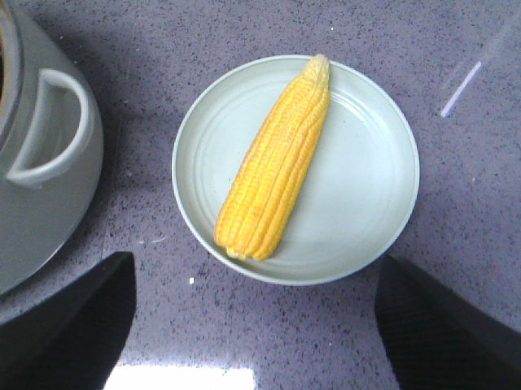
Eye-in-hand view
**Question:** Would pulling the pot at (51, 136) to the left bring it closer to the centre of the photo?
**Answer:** no

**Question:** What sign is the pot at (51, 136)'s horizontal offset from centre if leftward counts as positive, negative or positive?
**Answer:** positive

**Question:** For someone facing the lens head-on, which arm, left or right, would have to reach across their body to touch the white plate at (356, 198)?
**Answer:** right

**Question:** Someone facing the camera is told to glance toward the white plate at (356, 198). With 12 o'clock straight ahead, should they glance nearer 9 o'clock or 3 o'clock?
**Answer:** 9 o'clock

